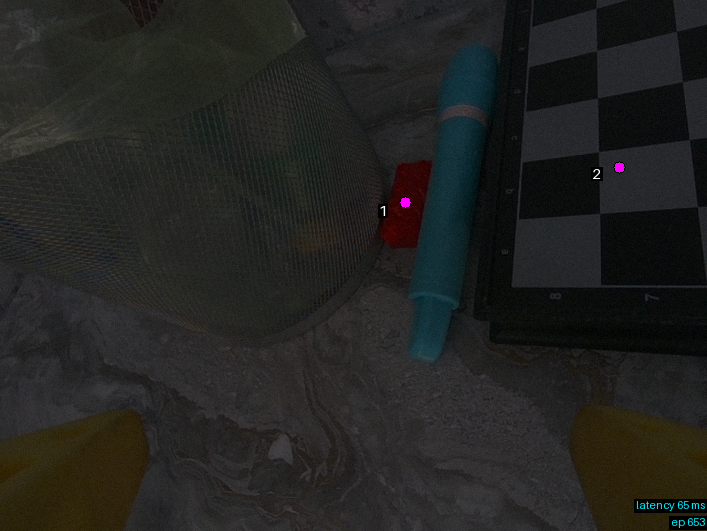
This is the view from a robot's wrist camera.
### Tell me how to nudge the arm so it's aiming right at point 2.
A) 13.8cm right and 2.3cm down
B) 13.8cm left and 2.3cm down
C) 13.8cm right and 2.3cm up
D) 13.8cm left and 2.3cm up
C)

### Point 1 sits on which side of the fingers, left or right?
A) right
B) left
A)

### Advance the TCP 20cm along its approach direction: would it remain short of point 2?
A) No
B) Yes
A)

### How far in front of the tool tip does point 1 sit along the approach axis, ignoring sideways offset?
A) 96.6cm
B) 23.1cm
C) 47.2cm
B)

